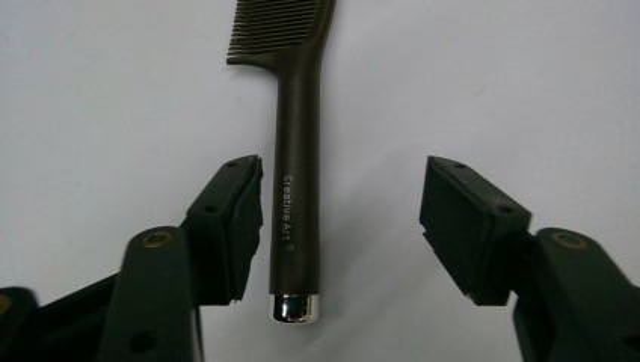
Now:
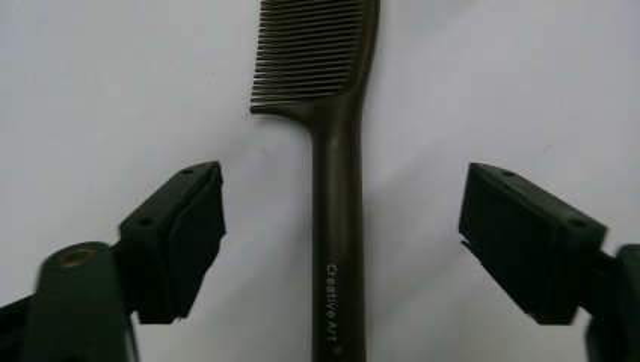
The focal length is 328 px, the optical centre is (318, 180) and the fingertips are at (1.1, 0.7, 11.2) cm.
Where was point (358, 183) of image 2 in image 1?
[317, 118]
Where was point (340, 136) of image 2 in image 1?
[301, 76]
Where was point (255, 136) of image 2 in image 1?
[231, 87]
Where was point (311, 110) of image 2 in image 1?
[278, 57]
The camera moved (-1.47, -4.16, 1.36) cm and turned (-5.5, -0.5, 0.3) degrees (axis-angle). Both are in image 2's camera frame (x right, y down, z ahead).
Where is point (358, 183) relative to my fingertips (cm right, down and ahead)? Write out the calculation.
Same point in image 1: (317, 118)
Lens distortion: small
Corrected for the turn = (317, 118) rotated by (5.5, 0.5, -0.3) degrees = (319, 85)
Parallax in y = 85 - 183 = -98 px
Pixels from centre = 85 - 180 = -95 px
Depth = (focal length * move down - pixels from centre * move ahead) / parallax = (328 * (-4.16) - (-95) * 1.36) / (-98) = (-1364.48 - (-129.2)) / (-98) = -1235.28 / (-98) = 12.6 cm
Right of the camera = (x - centre x) * depth / focal length = (358 - 318) * 12.6 / 328 = 1.5 cm
Down from the camera = (y - centre y) * depth / focal length = (183 - 180) * 12.6 / 328 = 0.1 cm
Offset = (right, down, depth) - fingertips = (1.5, 0.1, 12.6) - (1.1, 0.7, 11.2) = (0.4, -0.6, 1.4) cm
Between the fingers? maybe
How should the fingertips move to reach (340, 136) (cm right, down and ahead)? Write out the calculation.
Same point in image 1: (301, 76)
Lens distortion: small
Corrected for the turn = (301, 76) rotated by (5.5, 0.5, -0.3) degrees = (303, 40)
Parallax in y = 40 - 136 = -96 px
Pixels from centre = 40 - 180 = -140 px
Depth = (focal length * move down - pixels from centre * move ahead) / parallax = (328 * (-4.16) - (-140) * 1.36) / (-96) = (-1364.48 - (-190.4)) / (-96) = -1174.08 / (-96) = 12.2 cm
Right of the camera = (x - centre x) * depth / focal length = (340 - 318) * 12.2 / 328 = 0.8 cm
Down from the camera = (y - centre y) * depth / focal length = (136 - 180) * 12.2 / 328 = -1.6 cm
Offset = (right, down, depth) - fingertips = (0.8, -1.6, 12.2) - (1.1, 0.7, 11.2) = (-0.3, -2.3, 1.0) cm
Between the fingers? no
